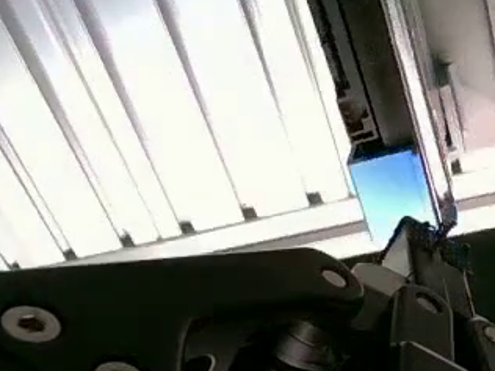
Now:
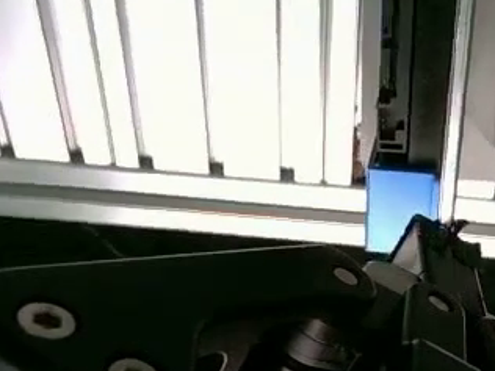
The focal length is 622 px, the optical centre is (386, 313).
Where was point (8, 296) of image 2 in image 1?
on the gripper
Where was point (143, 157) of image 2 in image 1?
[182, 222]
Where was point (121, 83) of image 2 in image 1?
[142, 162]
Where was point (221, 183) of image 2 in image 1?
[254, 227]
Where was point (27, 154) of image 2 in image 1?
[85, 250]
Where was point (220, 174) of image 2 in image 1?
[253, 218]
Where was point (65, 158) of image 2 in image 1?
[116, 245]
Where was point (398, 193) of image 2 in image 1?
[385, 180]
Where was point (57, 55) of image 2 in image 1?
[82, 155]
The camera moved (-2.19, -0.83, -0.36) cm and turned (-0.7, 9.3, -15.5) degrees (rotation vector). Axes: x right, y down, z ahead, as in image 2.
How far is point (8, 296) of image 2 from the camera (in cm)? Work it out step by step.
Same point in image 1: it moves with the camera, so can't triangulate
Depth by eye ≈ 7.4 cm
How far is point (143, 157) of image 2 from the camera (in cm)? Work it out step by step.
Same point in image 1: (182, 222)
Lens distortion: small
Corrected for the turn = (182, 222) rotated by (0.7, -9.3, 15.5) degrees = (100, 139)
Parallax in x = 100 - 143 = -43 px
Pixels from centre = 100 - 386 = -286 px
Depth = (focal length × move right - pixels from centre × move ahead) / parallax = (622 × (-2.19) - (-286) × (-0.36)) / (-43) = (-1362.18 - 102.96) / (-43) = -1465.14 / (-43) = 34.1 cm
